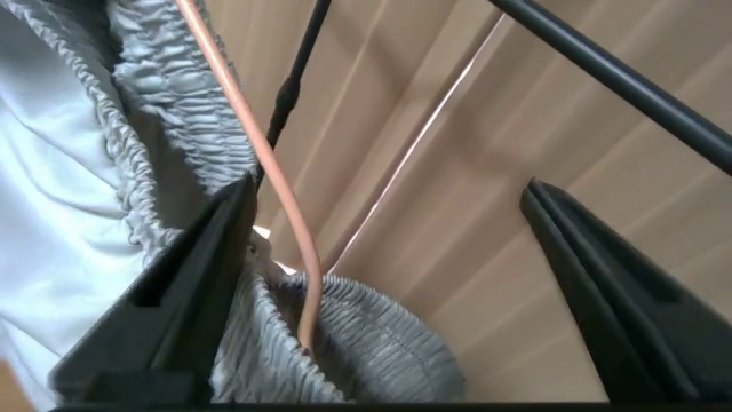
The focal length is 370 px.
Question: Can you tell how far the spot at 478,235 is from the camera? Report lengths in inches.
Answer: 30.4 inches

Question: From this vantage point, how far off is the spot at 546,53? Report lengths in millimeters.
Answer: 568 millimeters

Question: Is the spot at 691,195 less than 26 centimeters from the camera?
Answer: no

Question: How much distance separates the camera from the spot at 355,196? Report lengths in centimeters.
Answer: 94.6 centimeters

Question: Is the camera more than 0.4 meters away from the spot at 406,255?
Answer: yes

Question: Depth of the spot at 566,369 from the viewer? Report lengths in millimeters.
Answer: 771 millimeters

